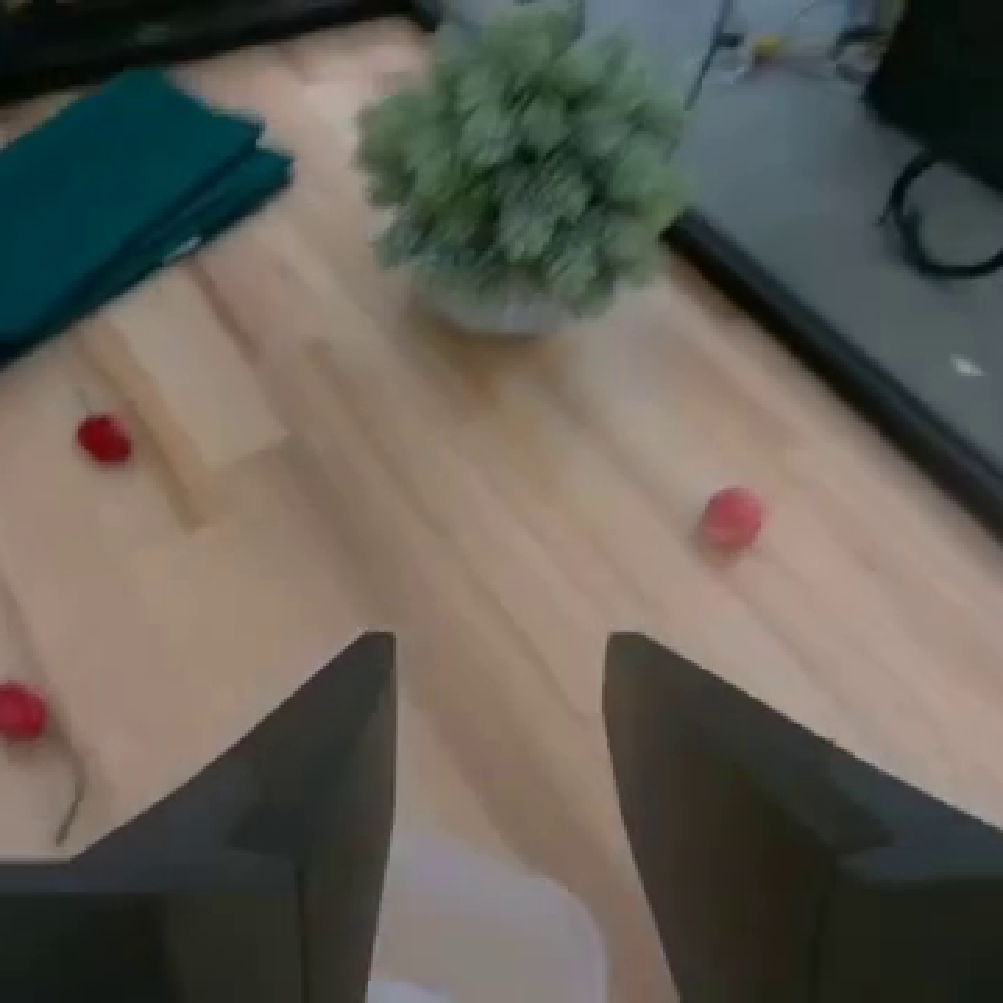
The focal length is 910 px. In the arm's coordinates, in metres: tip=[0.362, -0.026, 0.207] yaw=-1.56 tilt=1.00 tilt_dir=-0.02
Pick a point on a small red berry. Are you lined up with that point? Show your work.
Small red berry: at (104, 441)
Spot straight below the gripper: (433, 987)
Offset right in the image ≈ -0.144 m
Offset up in the image ≈ 0.209 m
Image right, in the arm's axes = (cos(yaw), sin(yaw)) = (cos(-1.56), sin(-1.56)) = (0.011, -1.000)
Image up, in the arm's axes = (-sin(yaw), cos(yaw)) = (1.000, 0.011)
Move = offset right × image right + offset up × image up = -0.144 × (0.011, -1.000) + 0.209 × (1.000, 0.011) = (0.207, 0.146) m
Target = tip + move = (0.362, -0.026) + (0.207, 0.146) = (0.569, 0.120) m
Length of the move = √(0.207² + 0.146²) = 0.253 m
Lined up (within 0.02 m)? 0.253 ≥ 0.02, so no
